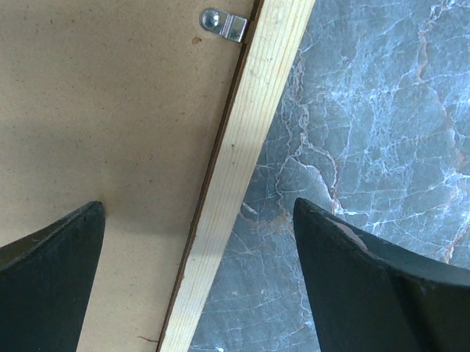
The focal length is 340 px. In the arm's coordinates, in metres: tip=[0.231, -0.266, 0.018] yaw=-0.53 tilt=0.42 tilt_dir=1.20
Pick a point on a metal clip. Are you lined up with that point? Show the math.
Metal clip: pixel (220, 22)
Where the gripper would land: (197, 207)
Gap right in the picture ≈ 0.009 m
Gap up in the picture ≈ 0.076 m
Picture right, in the arm's axes = (cos(yaw), sin(yaw)) = (cos(-0.53), sin(-0.53)) = (0.863, -0.506)
Picture up, in the arm's axes = (-sin(yaw), cos(yaw)) = (0.506, 0.863)
Move = gap right * picture right + gap up * picture up = 0.009 * (0.863, -0.506) + 0.076 * (0.506, 0.863) = (0.046, 0.061) m
Goal = tip + move = (0.231, -0.266) + (0.046, 0.061) = (0.277, -0.205) m
Distance to move = sqrt(0.046^2 + 0.061^2) = 0.076 m
Lined up (within 0.02 m)? 0.076 >= 0.02, so no
